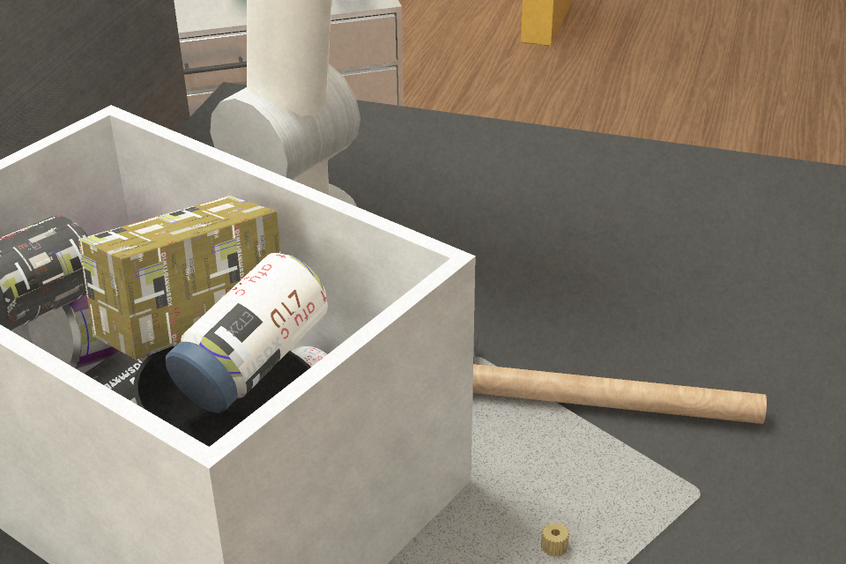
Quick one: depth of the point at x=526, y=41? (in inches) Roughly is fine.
148 inches
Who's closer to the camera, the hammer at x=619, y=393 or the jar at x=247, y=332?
the jar
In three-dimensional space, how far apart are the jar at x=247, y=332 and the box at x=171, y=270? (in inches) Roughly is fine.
3 inches
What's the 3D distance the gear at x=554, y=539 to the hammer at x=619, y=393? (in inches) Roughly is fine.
7 inches
